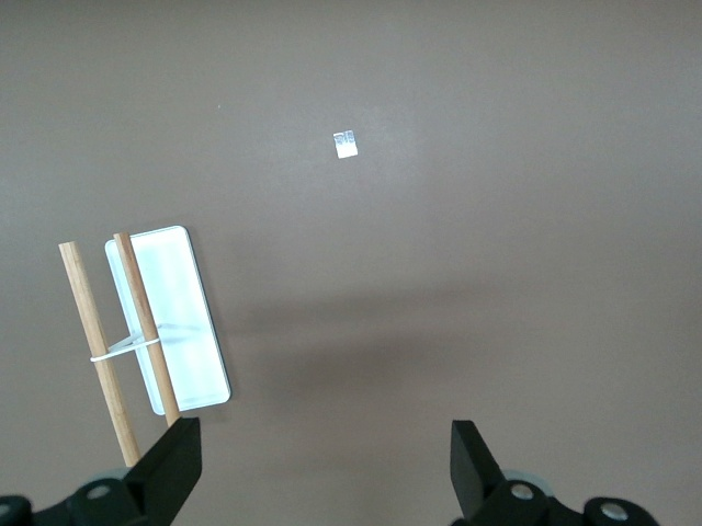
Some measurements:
Question: If you measured straight from the spot at pixel (663, 134) to the spot at pixel (615, 292) with a ruler, what would you get?
Answer: 20.2 cm

Question: Tell me the distance between the camera and the spot at pixel (150, 159).
Answer: 52.5 cm

Question: Which is closer to the camera if you compare the spot at pixel (111, 483) and the spot at pixel (419, 140)?
Answer: The spot at pixel (111, 483)

Question: Quick check: how far is the spot at pixel (111, 483) from the spot at pixel (403, 349)?
Answer: 47.1 cm

